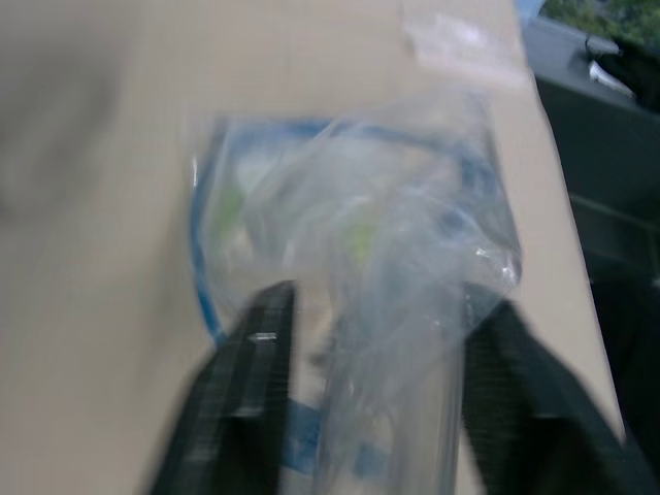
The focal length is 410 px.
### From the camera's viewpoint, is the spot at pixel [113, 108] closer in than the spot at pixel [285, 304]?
No

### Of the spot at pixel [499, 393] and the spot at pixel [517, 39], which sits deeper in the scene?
The spot at pixel [517, 39]

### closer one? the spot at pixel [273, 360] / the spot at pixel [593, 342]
The spot at pixel [273, 360]

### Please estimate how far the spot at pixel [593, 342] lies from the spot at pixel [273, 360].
17.3 centimeters

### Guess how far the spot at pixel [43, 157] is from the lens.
18.8 centimeters

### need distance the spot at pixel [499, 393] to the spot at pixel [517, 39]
33.2 centimeters

